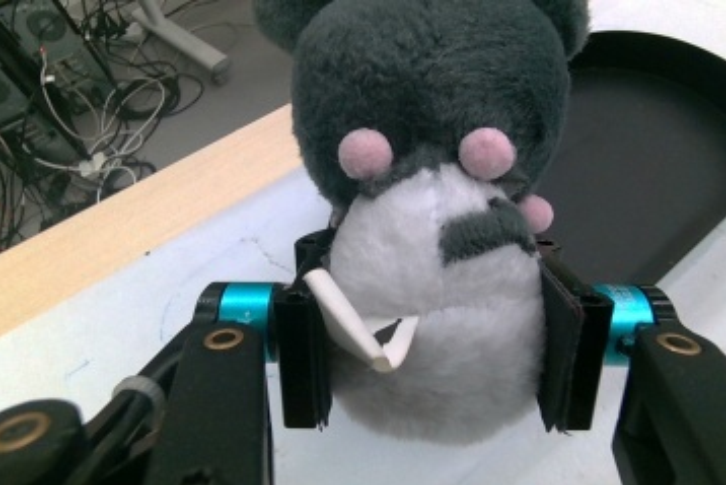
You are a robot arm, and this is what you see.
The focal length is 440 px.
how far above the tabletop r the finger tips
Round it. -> About 12 cm
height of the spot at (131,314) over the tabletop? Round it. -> About 0 cm
